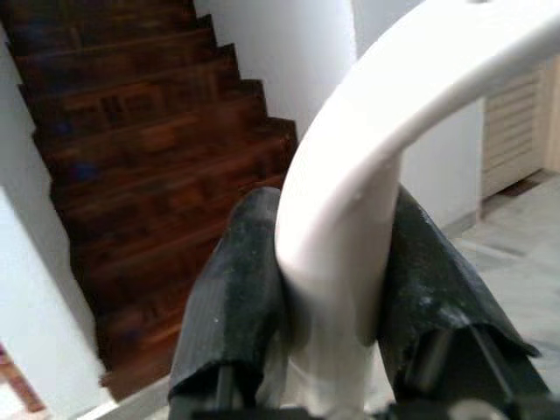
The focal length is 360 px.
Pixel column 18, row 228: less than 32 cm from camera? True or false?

false

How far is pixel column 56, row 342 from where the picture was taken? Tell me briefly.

The camera is 80 cm from pixel column 56, row 342.

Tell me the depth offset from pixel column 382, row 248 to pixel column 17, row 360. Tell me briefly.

By about 72 cm.

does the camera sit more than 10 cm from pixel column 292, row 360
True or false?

false

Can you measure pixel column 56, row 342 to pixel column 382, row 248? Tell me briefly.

It comes to 96 cm.

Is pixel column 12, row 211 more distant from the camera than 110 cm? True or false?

false

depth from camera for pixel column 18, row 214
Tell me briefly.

Looks like 71 cm.

